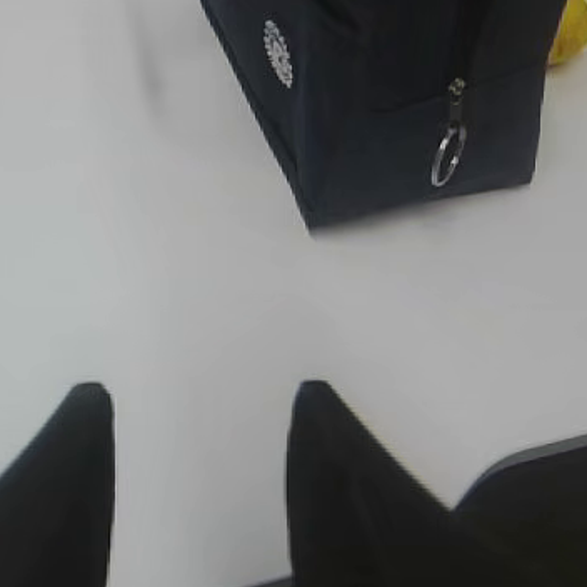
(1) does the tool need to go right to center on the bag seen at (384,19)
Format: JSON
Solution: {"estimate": true}
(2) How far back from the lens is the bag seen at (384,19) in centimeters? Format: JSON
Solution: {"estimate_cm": 32}
